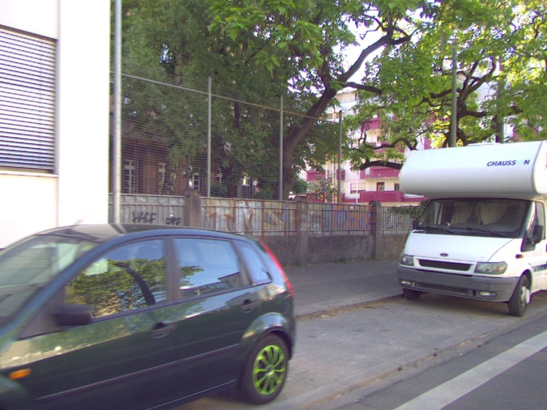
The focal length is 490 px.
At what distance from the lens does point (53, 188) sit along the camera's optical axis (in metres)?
7.92

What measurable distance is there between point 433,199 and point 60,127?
7194 millimetres

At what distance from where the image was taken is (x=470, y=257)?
850 cm

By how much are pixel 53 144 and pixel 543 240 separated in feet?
28.2

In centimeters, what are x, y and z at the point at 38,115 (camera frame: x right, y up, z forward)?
(-400, 149, 782)

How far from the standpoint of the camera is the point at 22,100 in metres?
7.63

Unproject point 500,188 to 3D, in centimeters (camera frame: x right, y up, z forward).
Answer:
(369, 26, 888)

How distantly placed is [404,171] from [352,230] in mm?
5854

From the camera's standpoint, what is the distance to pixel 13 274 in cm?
290

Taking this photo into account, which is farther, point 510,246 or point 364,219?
point 364,219

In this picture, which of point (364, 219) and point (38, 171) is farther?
point (364, 219)

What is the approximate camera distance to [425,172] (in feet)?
31.6

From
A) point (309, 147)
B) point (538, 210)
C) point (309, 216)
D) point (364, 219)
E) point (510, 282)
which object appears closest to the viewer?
point (510, 282)

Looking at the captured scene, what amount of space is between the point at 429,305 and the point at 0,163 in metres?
7.58

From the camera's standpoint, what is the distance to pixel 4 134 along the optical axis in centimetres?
734

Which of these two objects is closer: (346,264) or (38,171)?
(38,171)

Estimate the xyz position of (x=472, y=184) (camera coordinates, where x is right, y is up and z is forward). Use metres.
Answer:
(3.36, 0.33, 9.18)

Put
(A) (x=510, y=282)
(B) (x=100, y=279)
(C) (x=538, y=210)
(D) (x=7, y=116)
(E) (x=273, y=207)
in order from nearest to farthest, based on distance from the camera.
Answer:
(B) (x=100, y=279), (D) (x=7, y=116), (A) (x=510, y=282), (C) (x=538, y=210), (E) (x=273, y=207)

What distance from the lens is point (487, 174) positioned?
8956 millimetres

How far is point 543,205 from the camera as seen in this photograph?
9765 millimetres

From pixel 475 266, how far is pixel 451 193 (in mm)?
1924

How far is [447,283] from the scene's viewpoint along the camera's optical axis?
28.7 ft

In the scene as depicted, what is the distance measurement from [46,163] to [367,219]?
10.8 meters
